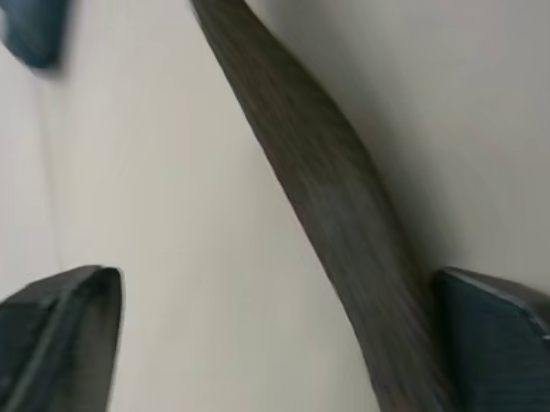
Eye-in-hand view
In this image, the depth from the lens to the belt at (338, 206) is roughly 0.090 meters.
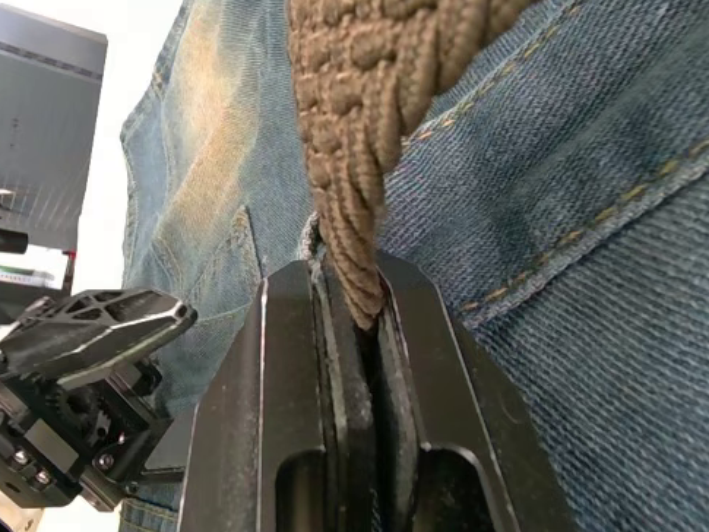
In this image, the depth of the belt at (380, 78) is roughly 0.061 meters.
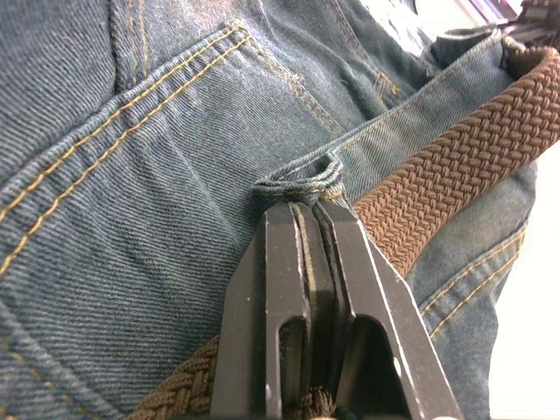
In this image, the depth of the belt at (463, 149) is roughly 0.112 meters.
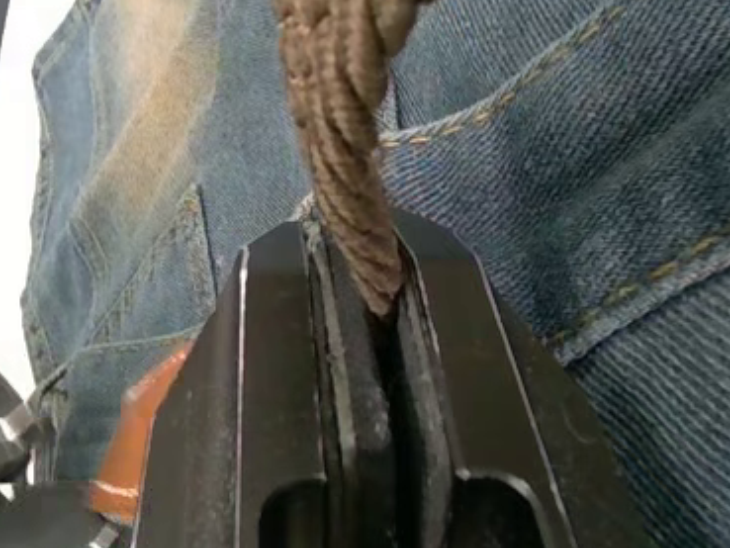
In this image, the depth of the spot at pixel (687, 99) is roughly 0.088 meters.
